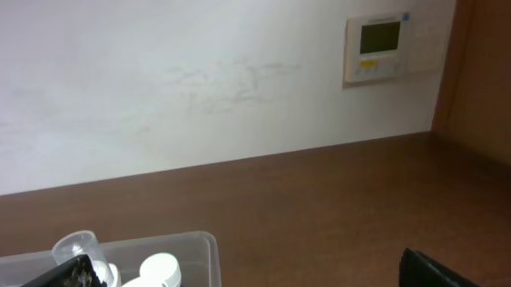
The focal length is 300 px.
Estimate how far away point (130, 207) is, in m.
0.525
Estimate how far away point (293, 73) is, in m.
0.593
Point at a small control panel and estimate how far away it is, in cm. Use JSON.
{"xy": [379, 45], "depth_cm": 58.5}
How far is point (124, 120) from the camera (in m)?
0.592
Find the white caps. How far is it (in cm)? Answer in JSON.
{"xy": [161, 271], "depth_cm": 21.6}
